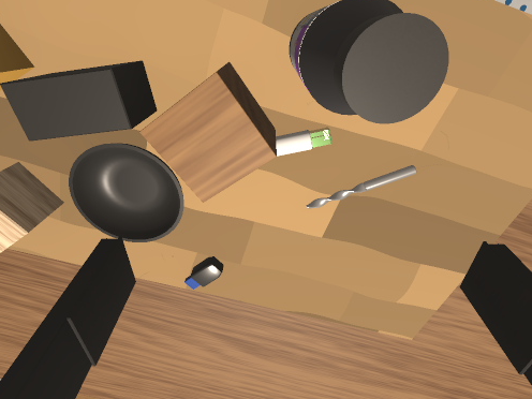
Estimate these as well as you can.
### How far is the plug at <205, 272> from the end effector fingertips? Answer in a sentence.
The plug at <205, 272> is located 220 mm from the end effector's fingertips.

### Estimate how much forward motion is left before the fingertips draw level with the bowl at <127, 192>. Answer in a sentence.
Ignoring sideways offset, the bowl is ahead of the fingertips along the gripper's pointing direction by 155 mm.

### What left-right shift would put the TCP in line with the plug at <303, 141>? Answer in a sentence.
The lateral move that lines the hand up with the plug at <303, 141> is 18 mm to the right.

### How much left-right adjustment before the fingers are lined up with the block at <213, 134>? Answer in a sentence.
Compared with the fingertips, the block at <213, 134> sits off to the side by 41 mm to the left.

### Is the gap between the fingertips and the drill bit smaller than 90 mm? Yes or no?
No.

### how far left or right do the fingers have to go to be in line with the box at <82, 101>
Answer in a sentence.
Lining my fingers up with the box at <82, 101> takes a sideways move of 122 mm to the left.

